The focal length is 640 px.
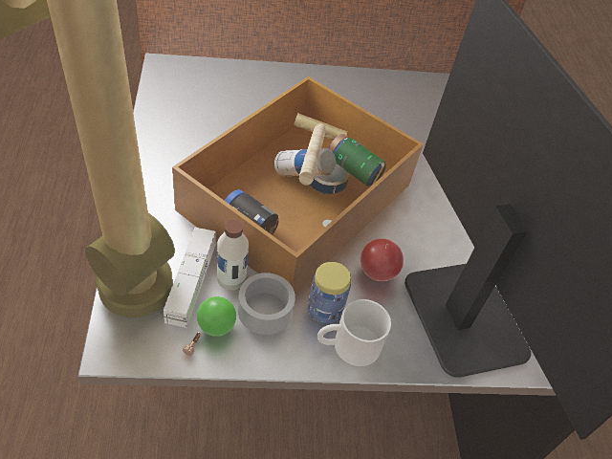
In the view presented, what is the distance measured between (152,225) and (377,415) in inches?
40.25

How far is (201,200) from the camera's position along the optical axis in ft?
3.83

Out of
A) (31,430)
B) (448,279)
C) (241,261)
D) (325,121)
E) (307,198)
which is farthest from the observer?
(31,430)

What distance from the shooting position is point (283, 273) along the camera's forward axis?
112.4cm

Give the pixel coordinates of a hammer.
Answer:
(315, 143)

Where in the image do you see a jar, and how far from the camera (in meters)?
(329, 293), 1.059 meters

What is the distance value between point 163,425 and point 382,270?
87.5cm

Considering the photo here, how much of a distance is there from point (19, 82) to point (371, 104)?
5.411 ft

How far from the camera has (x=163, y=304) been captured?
1108 mm

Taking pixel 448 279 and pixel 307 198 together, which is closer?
pixel 448 279

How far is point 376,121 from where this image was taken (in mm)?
1328

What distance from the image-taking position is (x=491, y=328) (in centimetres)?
115.5

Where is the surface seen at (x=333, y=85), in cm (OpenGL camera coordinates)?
(6.7, 35.4, -157.7)

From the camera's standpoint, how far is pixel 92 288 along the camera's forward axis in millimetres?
1946

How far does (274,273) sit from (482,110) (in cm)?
44.5

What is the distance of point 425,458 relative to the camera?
1.73m

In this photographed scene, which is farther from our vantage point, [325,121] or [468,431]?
[468,431]

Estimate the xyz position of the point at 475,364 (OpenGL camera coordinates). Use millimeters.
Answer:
(290, -232, -1103)

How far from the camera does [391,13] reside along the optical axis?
152.4cm
